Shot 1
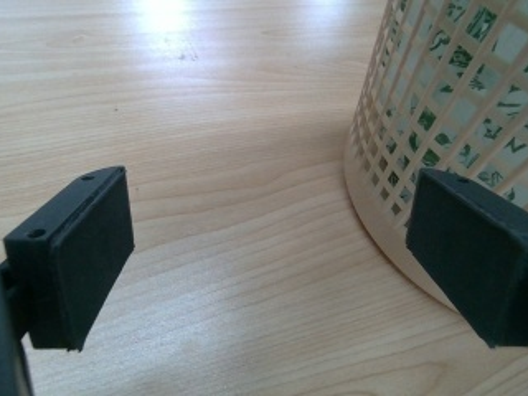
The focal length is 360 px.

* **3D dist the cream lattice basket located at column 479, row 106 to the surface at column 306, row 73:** 187 mm
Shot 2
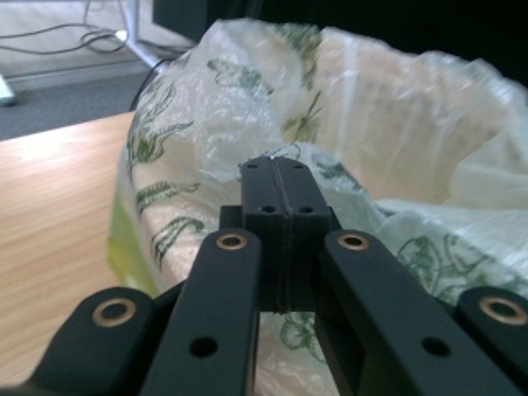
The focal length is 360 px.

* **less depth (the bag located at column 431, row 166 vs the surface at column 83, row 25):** the bag located at column 431, row 166
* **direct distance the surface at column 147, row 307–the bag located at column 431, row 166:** 245 mm
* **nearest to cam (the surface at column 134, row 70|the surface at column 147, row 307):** the surface at column 147, row 307
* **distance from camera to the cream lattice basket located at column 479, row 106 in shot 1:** 134 mm
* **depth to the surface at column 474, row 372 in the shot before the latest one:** 174 mm
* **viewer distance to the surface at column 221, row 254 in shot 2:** 74 mm
